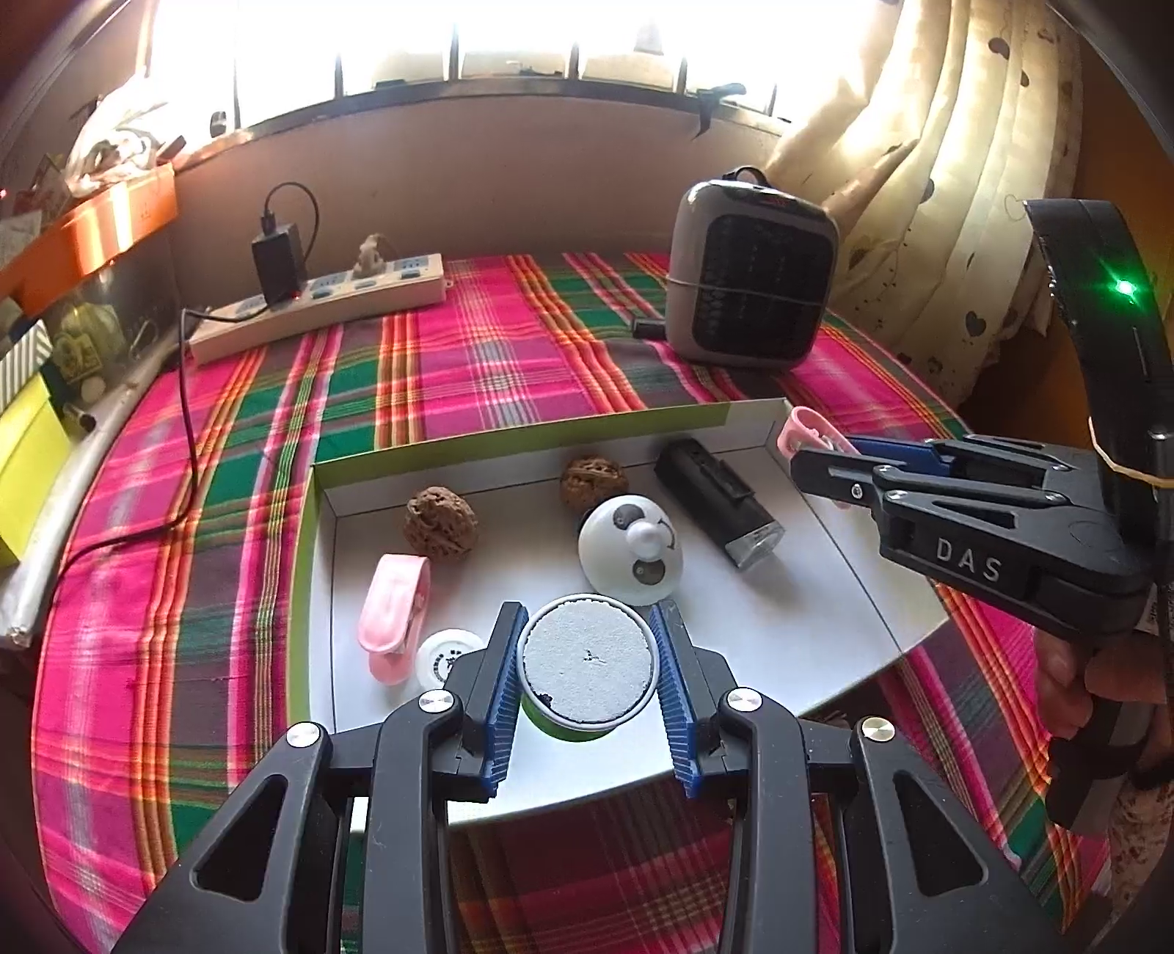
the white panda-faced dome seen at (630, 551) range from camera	17.1cm
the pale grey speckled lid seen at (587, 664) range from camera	9.9cm
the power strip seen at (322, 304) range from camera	31.1cm
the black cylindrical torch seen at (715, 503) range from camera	19.0cm
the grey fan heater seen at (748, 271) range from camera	25.1cm
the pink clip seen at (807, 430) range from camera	17.0cm
